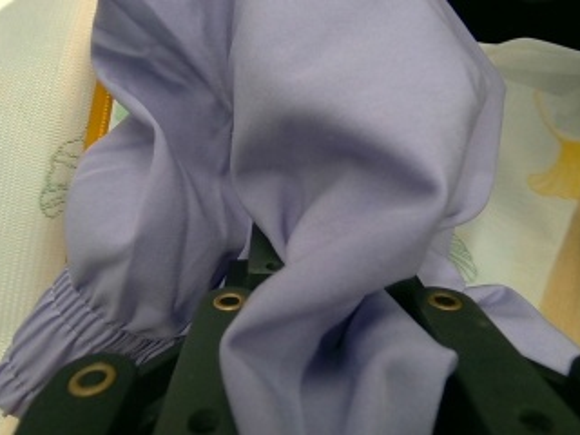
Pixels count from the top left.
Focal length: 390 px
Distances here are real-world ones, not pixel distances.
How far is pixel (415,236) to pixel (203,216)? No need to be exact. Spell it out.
Seven centimetres
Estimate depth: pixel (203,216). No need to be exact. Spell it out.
Twelve centimetres
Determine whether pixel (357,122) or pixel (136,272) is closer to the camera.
Pixel (357,122)
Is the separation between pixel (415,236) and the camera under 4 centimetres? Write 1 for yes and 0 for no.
0
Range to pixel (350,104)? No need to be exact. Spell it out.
Seven centimetres
